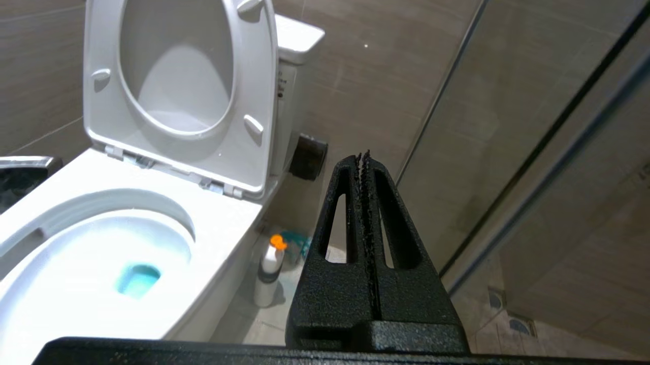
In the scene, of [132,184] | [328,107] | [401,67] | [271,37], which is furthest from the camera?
[328,107]

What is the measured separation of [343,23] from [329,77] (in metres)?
0.135

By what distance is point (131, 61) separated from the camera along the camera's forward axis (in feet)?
2.029

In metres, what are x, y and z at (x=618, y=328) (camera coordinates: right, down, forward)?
(0.981, 0.484, 1.073)

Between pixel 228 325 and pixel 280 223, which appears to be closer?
pixel 228 325

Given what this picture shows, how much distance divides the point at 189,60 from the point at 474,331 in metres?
1.131

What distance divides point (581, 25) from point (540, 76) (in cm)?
12.1

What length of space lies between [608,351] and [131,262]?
1527 millimetres

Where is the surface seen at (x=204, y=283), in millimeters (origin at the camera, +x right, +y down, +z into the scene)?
(-207, 171, 560)

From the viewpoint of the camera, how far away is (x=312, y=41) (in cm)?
61.6

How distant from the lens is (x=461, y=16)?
718 millimetres

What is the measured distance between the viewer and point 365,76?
2.751 feet

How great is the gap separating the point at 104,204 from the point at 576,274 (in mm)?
1318

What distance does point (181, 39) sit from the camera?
598 millimetres

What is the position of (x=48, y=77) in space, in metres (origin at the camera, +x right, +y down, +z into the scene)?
(-0.757, -0.292, 0.885)

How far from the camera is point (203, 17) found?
0.573 meters

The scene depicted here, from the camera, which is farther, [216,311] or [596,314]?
[596,314]

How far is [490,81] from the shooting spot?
0.774 meters

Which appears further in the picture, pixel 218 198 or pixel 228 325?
pixel 228 325

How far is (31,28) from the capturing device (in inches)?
31.85

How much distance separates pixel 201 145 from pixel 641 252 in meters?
1.219

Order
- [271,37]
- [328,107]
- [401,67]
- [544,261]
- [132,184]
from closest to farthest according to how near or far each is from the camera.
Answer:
[271,37], [132,184], [401,67], [328,107], [544,261]

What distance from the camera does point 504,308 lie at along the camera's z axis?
1160 millimetres
